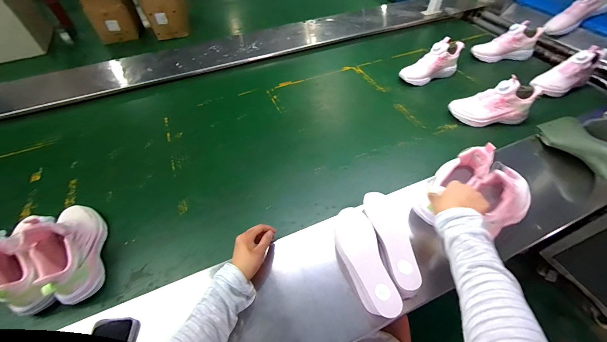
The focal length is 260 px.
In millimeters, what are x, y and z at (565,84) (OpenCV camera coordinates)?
(904, -297, 891)

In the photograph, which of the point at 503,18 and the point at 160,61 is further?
the point at 503,18

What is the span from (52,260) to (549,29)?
1785 mm

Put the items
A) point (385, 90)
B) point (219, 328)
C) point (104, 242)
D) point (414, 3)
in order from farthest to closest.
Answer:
point (414, 3) → point (385, 90) → point (104, 242) → point (219, 328)

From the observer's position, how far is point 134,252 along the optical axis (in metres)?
0.583

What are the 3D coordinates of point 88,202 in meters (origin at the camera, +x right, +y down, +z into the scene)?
(-0.547, 0.080, 0.658)

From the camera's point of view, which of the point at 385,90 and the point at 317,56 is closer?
the point at 385,90

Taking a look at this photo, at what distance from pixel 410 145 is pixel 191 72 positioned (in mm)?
858

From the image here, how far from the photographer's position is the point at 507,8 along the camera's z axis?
4.146 ft

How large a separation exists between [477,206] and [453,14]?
1.297 meters

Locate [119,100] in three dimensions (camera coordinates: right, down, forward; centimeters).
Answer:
(-68.2, -26.2, 95.8)

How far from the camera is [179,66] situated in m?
1.032

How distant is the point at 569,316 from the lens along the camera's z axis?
102.8 cm

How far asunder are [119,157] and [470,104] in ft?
3.536

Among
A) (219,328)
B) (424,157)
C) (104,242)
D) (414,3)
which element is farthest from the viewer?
(414,3)

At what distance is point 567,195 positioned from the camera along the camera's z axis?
2.306ft

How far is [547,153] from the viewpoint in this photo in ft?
2.383

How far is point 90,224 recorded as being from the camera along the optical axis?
587 mm

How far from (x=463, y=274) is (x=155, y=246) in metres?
0.615

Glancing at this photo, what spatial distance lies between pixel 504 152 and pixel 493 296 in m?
0.635

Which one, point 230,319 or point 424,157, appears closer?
point 230,319

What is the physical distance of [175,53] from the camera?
1056 millimetres

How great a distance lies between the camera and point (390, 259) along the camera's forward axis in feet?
1.661
